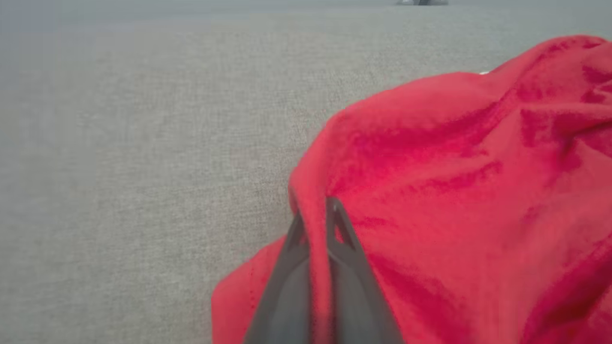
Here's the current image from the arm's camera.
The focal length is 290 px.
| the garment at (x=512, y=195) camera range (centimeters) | 13.1 |
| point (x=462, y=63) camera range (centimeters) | 20.9 |
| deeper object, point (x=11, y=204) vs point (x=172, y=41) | point (x=172, y=41) |
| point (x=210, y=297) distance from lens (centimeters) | 11.3 |
